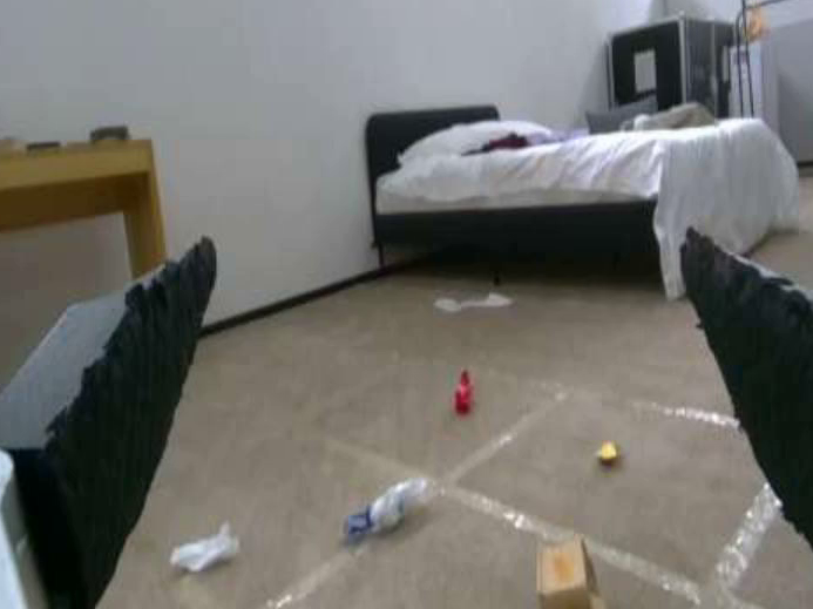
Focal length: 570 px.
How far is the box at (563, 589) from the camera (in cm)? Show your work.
Physical size ~ 8.7 cm
Edge pixels: (539, 594), (596, 583)
Size in the image = sqrt((596 - 539)**2 + (594 - 583)**2) = 58 px
Distance from the camera = focal length * physical size / size in the image = 570 * 8.7 / 58 = 85.5 cm
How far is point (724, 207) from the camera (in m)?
2.647
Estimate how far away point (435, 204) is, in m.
3.418
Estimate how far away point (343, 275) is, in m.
3.630
